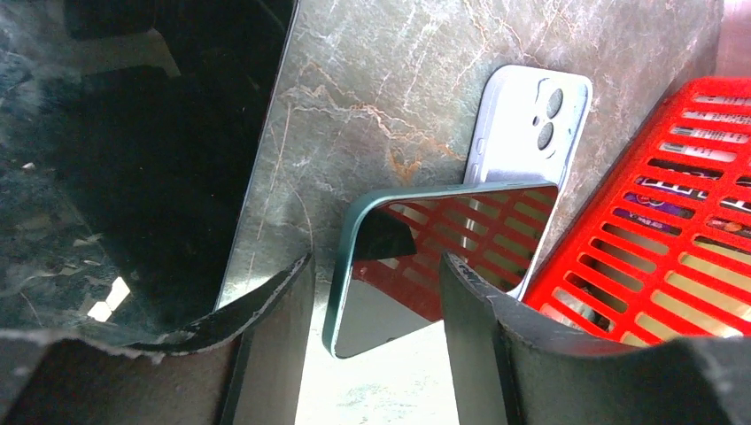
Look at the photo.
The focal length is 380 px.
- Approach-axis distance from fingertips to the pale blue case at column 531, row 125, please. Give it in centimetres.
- 7.9cm
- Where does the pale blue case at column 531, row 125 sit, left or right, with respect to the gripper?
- right
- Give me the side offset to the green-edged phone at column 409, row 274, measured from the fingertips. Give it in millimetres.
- 13mm right
